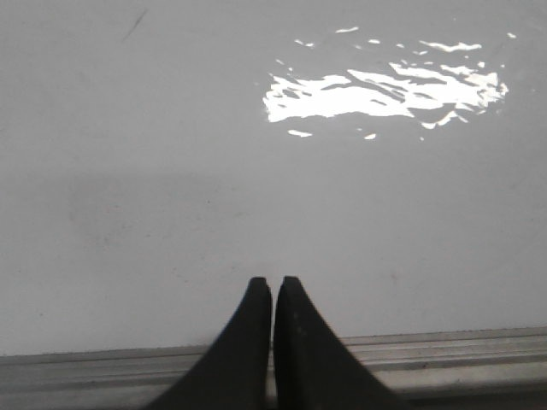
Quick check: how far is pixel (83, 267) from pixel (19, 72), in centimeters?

8.6 cm.

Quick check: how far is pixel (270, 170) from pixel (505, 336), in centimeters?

10.8 cm.

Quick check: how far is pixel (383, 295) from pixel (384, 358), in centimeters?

2.2 cm.

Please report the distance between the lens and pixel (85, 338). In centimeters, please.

15.7 cm.

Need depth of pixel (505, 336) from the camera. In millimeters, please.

157 mm.

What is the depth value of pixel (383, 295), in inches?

6.3 in.

